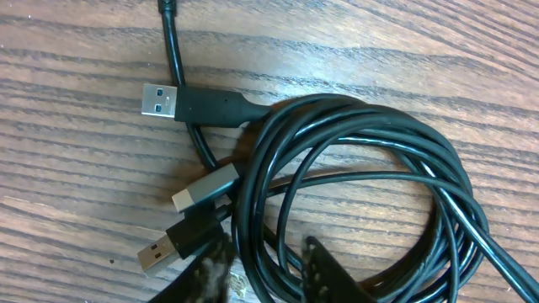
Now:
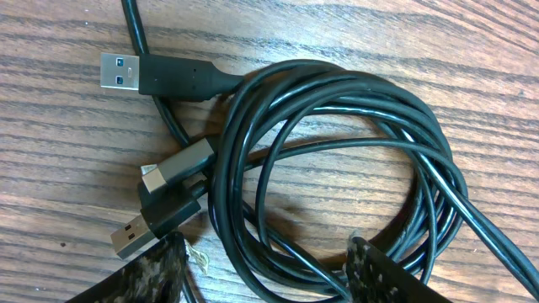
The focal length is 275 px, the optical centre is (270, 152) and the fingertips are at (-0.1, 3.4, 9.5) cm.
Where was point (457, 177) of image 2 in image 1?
[477, 211]
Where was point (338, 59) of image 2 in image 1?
[372, 97]
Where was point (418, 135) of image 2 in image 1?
[437, 168]
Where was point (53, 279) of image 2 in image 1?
[101, 293]
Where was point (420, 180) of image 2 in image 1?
[440, 212]
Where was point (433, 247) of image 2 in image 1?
[455, 281]
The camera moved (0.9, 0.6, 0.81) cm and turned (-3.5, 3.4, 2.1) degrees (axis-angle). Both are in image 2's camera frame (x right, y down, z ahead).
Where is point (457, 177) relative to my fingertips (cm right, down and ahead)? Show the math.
Match in image 1: (477, 211)
Lens distortion: too large to triangulate
Estimated depth ≈ 12.3 cm
Right of the camera = (x − centre x) × depth ÷ focal length = (457 − 270) × 12.3 ÷ 275 = 8.4 cm
Down from the camera = (y − centre y) × depth ÷ focal length = (177 − 152) × 12.3 ÷ 275 = 1.1 cm
From the fingertips = (right, down, depth) − fingertips = (8.4, 1.1, 12.3) − (-0.1, 3.4, 9.5) = (8.5, -2.3, 2.8) cm
Would the fingertips close on that exact spot? no
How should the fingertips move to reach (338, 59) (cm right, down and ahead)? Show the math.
Match in image 1: (372, 97)
Lens distortion: small
Corrected for the turn = (372, 97) rotated by (3.5, -3.4, -2.1) degrees = (353, 77)
Shift in y = 77 − 59 = 18 px
Pixels from centre = 77 − 152 = -75 px
Depth = (focal length × move down − pixels from centre × move ahead) ÷ shift = (275 × 0.6 − (-75) × 0.81) ÷ 18 = (165 − (-60.75)) ÷ 18 = 225.75 ÷ 18 = 12.5 cm
Right of the camera = (x − centre x) × depth ÷ focal length = (338 − 270) × 12.5 ÷ 275 = 3.1 cm
Down from the camera = (y − centre y) × depth ÷ focal length = (59 − 152) × 12.5 ÷ 275 = -4.2 cm
From the fingertips = (right, down, depth) − fingertips = (3.1, -4.2, 12.5) − (-0.1, 3.4, 9.5) = (3.2, -7.6, 3.0) cm
Would the fingertips close on that exact spot? no
